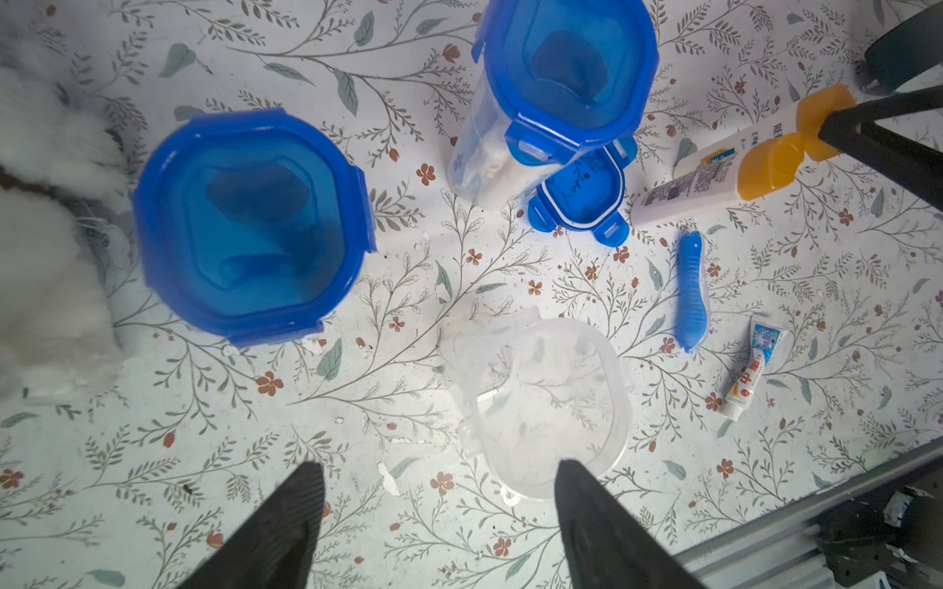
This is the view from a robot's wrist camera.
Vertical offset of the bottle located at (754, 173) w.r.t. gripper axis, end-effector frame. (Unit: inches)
2.2 inches up
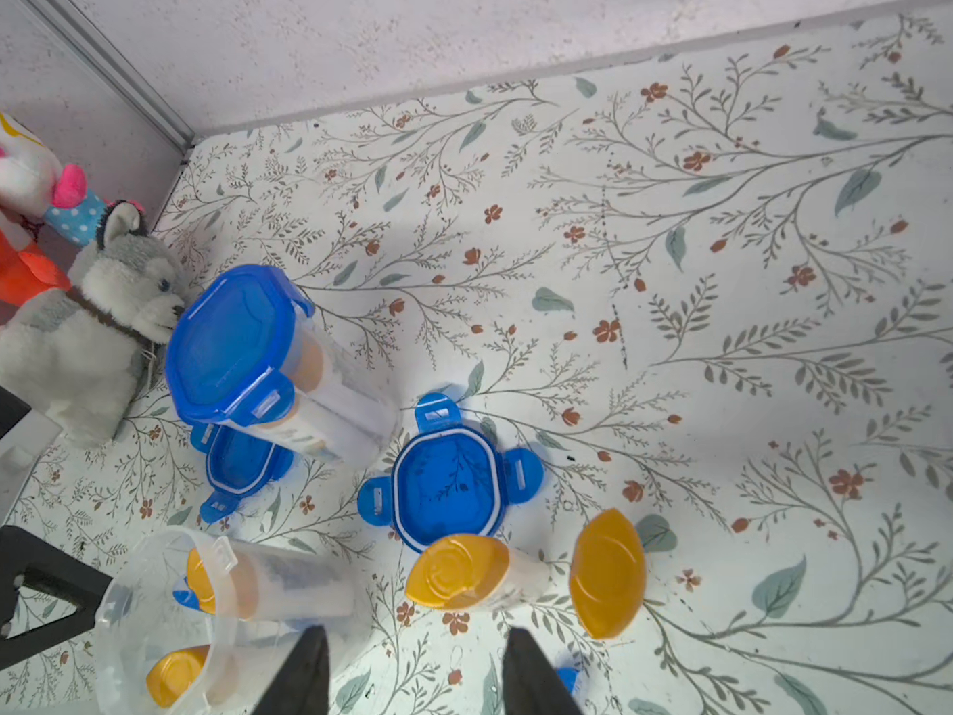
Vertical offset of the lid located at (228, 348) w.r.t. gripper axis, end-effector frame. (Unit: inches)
0.1 inches up
